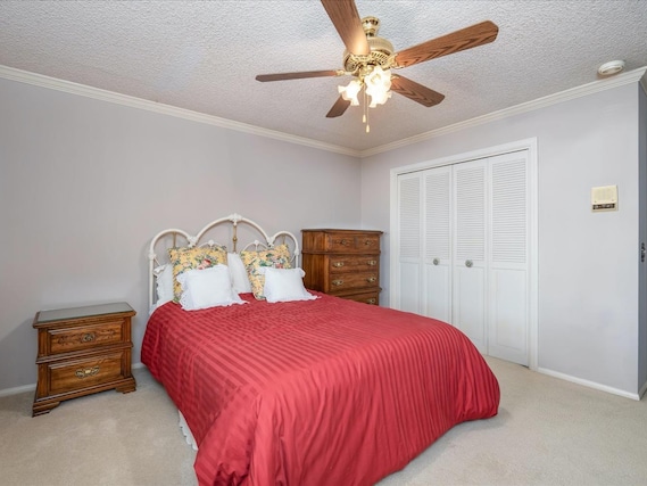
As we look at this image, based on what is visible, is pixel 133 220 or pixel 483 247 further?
pixel 483 247

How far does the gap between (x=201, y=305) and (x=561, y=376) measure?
10.1ft

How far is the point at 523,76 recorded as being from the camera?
2613 millimetres

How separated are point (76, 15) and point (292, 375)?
2.25 metres

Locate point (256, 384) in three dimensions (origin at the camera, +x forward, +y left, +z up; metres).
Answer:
(1.36, 0.28, -0.58)

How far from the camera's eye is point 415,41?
2.12 metres

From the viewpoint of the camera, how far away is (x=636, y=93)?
2580 mm

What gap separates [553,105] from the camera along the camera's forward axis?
2997 millimetres

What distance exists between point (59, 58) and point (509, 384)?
13.7 feet

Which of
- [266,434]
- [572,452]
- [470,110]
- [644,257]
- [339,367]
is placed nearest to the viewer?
[266,434]

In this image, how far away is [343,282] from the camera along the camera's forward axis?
3.89 m

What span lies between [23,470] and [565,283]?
390cm

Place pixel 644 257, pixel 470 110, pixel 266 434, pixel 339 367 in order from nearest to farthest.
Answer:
pixel 266 434 → pixel 339 367 → pixel 644 257 → pixel 470 110

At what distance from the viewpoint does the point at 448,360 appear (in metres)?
2.05

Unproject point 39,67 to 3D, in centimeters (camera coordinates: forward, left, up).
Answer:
(235, 208, 128)

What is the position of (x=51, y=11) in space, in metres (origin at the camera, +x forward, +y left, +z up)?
(1.77, 1.50, 1.27)

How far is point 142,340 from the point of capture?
292 centimetres

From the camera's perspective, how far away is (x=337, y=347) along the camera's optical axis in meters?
1.70

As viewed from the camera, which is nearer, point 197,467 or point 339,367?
point 197,467

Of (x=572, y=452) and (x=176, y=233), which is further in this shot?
(x=176, y=233)

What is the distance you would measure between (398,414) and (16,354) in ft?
9.20

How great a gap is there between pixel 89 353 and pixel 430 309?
11.1 feet

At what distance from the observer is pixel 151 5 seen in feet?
5.74
